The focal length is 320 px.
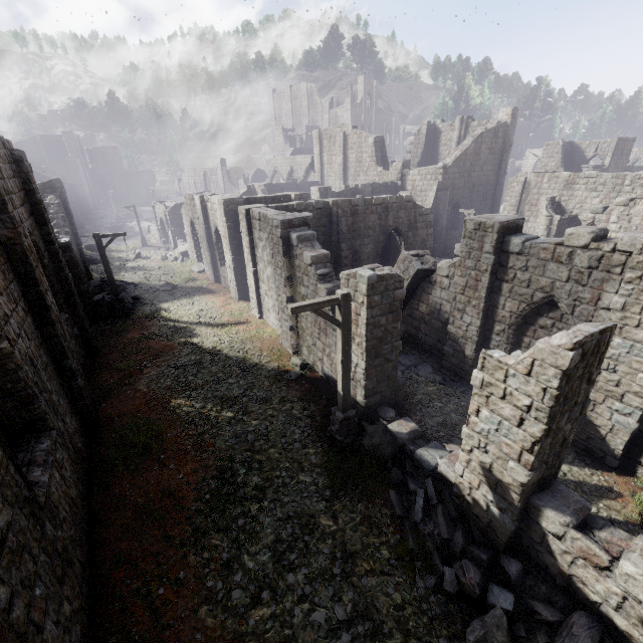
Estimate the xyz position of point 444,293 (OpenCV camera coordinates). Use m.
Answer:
(4.93, -1.11, 12.88)

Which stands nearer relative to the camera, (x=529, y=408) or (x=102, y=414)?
(x=529, y=408)

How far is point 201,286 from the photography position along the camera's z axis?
2412 centimetres

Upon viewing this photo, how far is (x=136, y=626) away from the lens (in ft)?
18.7

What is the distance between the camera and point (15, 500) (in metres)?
4.52

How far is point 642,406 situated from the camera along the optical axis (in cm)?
787

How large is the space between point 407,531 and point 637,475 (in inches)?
262

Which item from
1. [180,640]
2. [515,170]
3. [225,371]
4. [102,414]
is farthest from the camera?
[515,170]

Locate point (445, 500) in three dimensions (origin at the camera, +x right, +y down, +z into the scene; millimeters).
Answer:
(2876, 4157, 7453)

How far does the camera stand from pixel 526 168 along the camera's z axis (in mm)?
56188

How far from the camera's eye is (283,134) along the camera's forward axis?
59.6m

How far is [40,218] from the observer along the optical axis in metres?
12.0

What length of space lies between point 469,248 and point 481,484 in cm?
761

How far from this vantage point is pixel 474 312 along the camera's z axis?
11.5m

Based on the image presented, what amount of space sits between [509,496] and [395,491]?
2969 millimetres

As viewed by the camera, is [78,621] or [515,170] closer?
[78,621]

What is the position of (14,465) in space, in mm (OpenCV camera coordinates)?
(-4527, 2127, 4742)

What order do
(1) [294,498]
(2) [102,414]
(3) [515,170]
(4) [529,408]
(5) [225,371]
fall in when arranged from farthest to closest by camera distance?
(3) [515,170], (5) [225,371], (2) [102,414], (1) [294,498], (4) [529,408]

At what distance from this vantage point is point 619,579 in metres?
4.84

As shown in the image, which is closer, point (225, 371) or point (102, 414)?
point (102, 414)

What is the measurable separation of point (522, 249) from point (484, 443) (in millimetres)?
6599

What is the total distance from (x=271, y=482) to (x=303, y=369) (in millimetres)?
5388

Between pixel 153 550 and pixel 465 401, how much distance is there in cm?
1013
